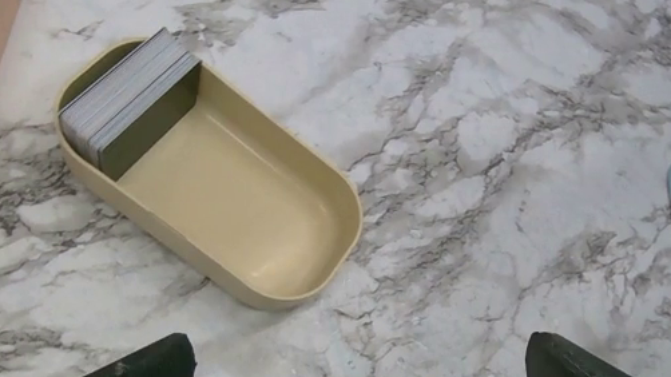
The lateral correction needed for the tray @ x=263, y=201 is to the left.
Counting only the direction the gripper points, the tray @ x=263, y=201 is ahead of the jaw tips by 21.3 centimetres.
